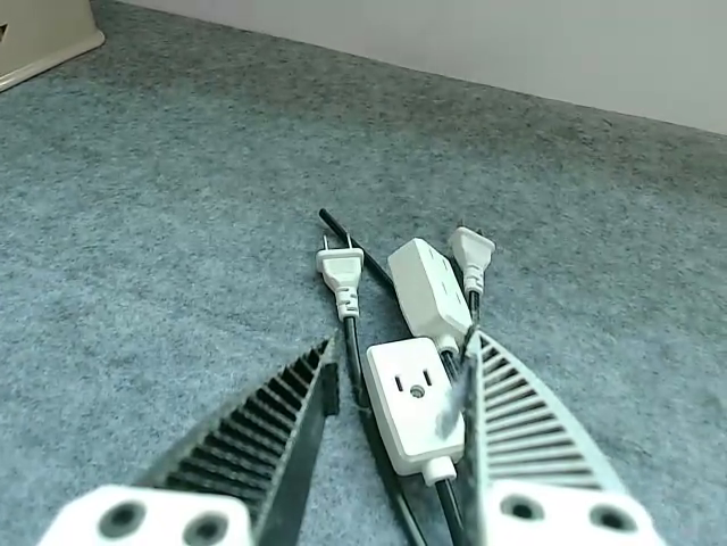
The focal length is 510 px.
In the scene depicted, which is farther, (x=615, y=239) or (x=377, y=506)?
(x=615, y=239)

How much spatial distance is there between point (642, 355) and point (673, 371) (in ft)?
0.045

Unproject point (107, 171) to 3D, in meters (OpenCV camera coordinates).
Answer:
(-0.144, -0.059, 0.290)

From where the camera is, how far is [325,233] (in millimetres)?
272

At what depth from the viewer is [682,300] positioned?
0.869ft

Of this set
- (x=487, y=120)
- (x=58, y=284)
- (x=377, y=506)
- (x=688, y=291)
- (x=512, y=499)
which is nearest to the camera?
(x=512, y=499)

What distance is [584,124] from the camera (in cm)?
38.1

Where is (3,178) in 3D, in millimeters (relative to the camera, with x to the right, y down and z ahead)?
(-195, -53, 279)

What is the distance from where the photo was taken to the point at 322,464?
0.188 meters

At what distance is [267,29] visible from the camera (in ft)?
1.410

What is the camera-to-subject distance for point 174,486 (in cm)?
8.2

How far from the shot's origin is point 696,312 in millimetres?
261

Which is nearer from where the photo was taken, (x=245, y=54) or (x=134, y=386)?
(x=134, y=386)

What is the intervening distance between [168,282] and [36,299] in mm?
55

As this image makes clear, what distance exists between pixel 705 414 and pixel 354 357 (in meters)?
0.151

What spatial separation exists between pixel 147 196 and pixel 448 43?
26.1 centimetres

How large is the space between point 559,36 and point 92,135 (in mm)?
326

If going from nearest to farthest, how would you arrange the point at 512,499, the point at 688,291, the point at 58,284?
the point at 512,499
the point at 58,284
the point at 688,291

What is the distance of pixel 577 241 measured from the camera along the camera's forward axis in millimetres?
290

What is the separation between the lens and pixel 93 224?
261 mm

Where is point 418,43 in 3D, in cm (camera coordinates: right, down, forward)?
(4.4, -18.4, 40.9)

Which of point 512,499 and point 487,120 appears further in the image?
point 487,120

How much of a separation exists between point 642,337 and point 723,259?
0.303 ft
